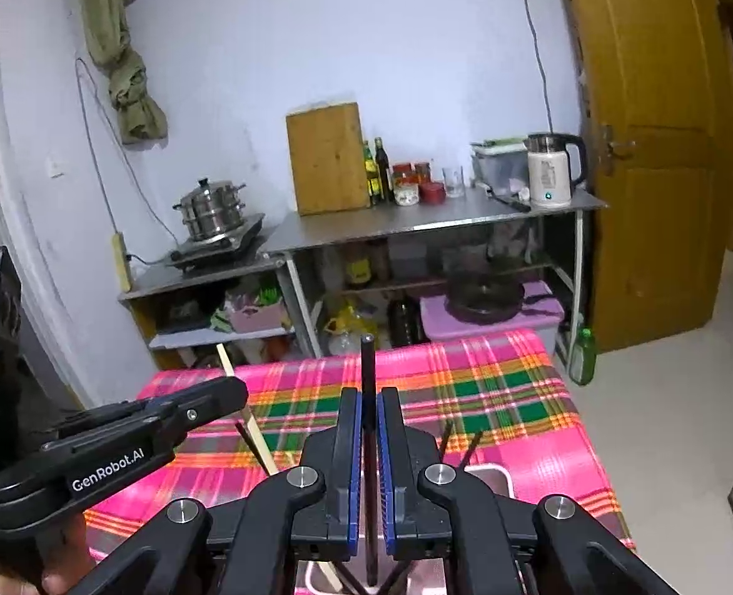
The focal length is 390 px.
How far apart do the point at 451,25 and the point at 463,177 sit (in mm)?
669

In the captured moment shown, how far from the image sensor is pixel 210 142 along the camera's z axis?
5.049 ft

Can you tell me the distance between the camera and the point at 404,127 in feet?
4.844

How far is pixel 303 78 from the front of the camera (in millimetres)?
1412

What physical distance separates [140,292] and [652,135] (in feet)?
6.759

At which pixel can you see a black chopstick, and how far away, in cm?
(368, 366), 11.6 cm

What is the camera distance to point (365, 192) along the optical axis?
60.06 inches

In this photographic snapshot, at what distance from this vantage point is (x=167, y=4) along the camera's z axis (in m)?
1.209

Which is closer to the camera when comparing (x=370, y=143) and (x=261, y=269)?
(x=261, y=269)

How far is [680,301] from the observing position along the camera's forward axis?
1359 mm

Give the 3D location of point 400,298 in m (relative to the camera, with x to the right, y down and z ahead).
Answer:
(0.152, 0.004, 1.714)

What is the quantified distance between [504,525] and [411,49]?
166.4 cm

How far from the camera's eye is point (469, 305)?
54.12 inches

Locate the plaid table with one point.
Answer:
(492, 379)

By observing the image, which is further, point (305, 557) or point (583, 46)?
point (583, 46)

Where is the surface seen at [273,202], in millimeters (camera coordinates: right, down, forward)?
(-414, -427, 1654)

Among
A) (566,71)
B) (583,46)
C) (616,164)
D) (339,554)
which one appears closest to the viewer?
(339,554)

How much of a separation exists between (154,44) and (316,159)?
3.315ft

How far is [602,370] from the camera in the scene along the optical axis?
1.402m
